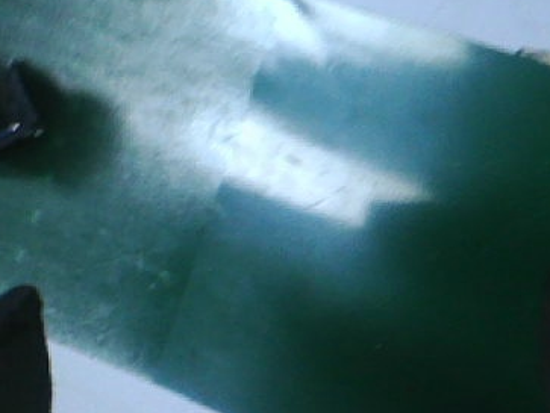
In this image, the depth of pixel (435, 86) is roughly 24.0 cm.
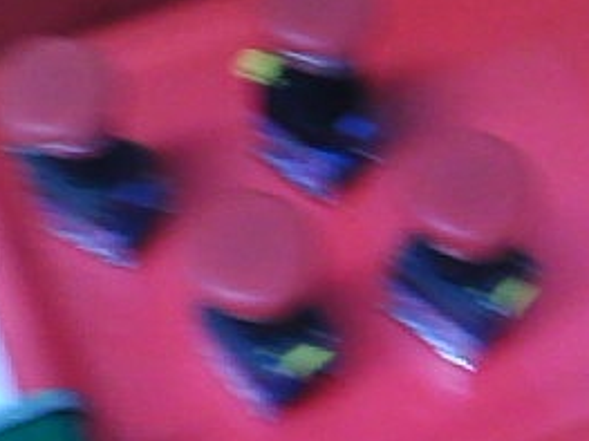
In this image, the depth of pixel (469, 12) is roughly 44.2 cm.
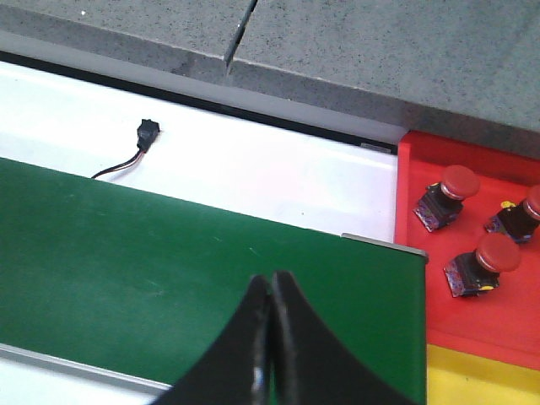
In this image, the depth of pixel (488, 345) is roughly 36.5 cm.
